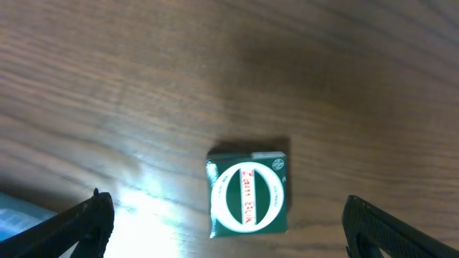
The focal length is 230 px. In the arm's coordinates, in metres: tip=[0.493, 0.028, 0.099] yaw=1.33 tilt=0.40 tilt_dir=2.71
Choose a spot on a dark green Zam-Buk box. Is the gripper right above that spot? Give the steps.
Dark green Zam-Buk box: at (246, 175)
Going straight down, the gripper lands at: (219, 168)
Error right in the picture ≈ 0.021 m
Error up in the picture ≈ -0.006 m
Picture right, in the arm's axes = (cos(yaw), sin(yaw)) = (cos(1.33), sin(1.33)) = (0.238, 0.971)
Picture up, in the arm's axes = (-sin(yaw), cos(yaw)) = (-0.971, 0.238)
Move = error right * picture right + error up * picture up = 0.021 * (0.238, 0.971) + (-0.006) * (-0.971, 0.238) = (0.011, 0.019) m
Target = tip + move = (0.493, 0.028) + (0.011, 0.019) = (0.504, 0.047) m
Length of the move = sqrt(0.011^2 + 0.019^2) = 0.022 m
Lined up (within 0.02 m)? 0.022 >= 0.02, so no
